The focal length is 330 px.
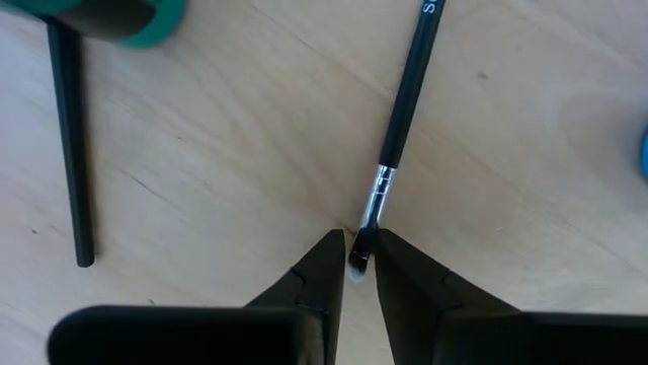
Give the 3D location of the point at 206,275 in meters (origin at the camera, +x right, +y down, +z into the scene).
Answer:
(-0.036, 0.027, 0.098)

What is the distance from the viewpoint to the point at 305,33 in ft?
0.266

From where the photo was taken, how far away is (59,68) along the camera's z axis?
8.5 centimetres

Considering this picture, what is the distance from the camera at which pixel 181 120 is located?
87mm

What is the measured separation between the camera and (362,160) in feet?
0.290

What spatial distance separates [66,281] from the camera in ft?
0.329

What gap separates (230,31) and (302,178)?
0.041 m

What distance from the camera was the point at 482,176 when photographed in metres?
0.089

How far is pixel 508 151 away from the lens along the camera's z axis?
8.7cm

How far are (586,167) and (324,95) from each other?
73 mm

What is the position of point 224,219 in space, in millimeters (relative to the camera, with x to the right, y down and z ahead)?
(-29, 10, 94)

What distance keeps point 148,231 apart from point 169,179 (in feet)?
0.058

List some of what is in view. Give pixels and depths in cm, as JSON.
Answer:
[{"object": "thin dark brush", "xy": [406, 96], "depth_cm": 8.4}]

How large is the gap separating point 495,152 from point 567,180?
0.022 m

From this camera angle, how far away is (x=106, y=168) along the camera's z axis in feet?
0.300
